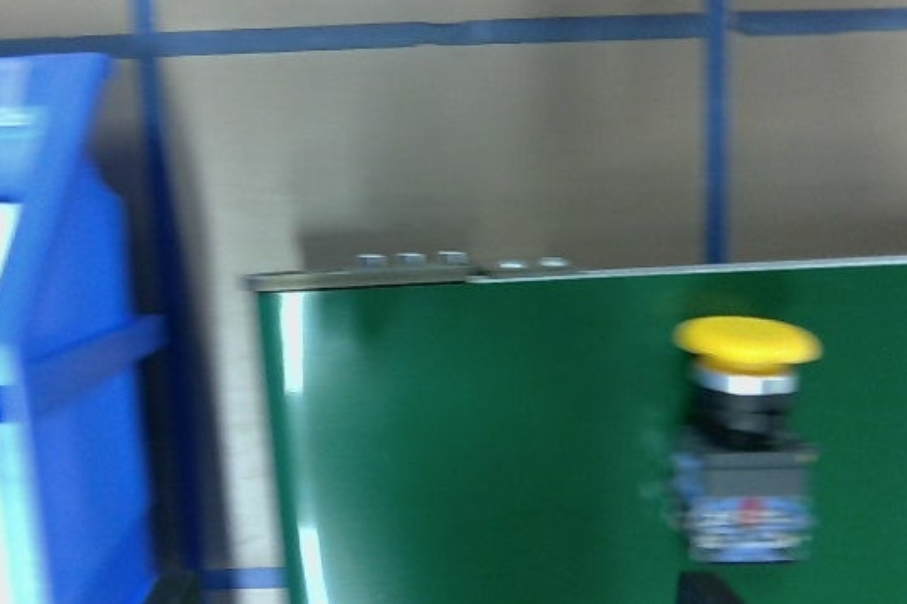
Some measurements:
Operator: So how long's the yellow-capped button? Tell me briefly.
Robot: Around 50 mm long.
